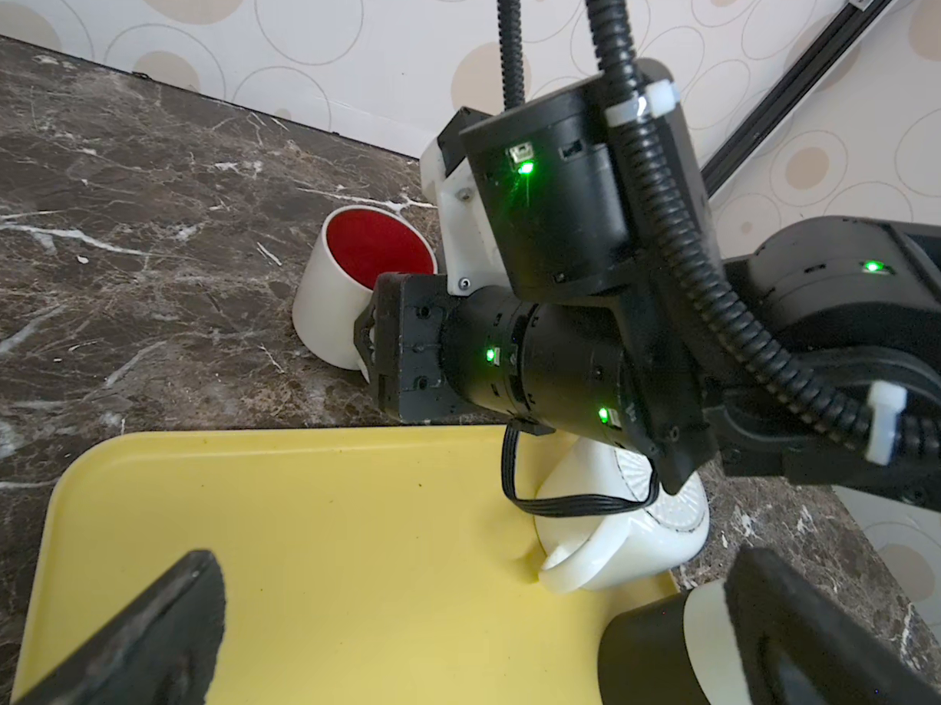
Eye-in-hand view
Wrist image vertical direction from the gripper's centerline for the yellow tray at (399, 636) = down
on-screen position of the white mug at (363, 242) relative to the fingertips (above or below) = above
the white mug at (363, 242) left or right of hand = left
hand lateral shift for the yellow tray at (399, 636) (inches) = left 1.6
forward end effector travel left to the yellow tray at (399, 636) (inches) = 4.3
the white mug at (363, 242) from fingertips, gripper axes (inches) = left 3.2, down 2.1, forward 11.7
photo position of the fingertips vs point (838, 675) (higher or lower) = higher
